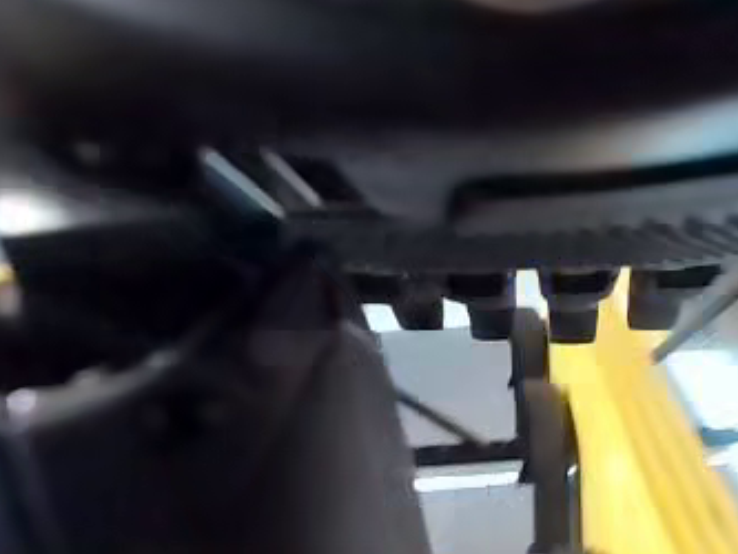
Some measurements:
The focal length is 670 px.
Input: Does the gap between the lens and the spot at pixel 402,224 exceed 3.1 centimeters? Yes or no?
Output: Yes
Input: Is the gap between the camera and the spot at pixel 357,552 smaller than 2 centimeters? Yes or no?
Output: No
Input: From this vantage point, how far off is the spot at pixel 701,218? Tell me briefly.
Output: Approximately 6.1 centimeters.
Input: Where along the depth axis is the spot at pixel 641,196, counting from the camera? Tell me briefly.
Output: I'd say 5.8 centimeters.
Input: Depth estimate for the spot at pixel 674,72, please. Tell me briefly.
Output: I'd say 4.9 centimeters.
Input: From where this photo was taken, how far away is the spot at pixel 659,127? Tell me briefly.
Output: The camera is 5.2 centimeters from the spot at pixel 659,127.
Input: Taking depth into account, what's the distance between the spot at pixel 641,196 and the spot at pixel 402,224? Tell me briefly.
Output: roughly 2.2 centimeters
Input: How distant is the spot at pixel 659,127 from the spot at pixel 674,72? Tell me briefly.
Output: Straight line: 0.4 centimeters.
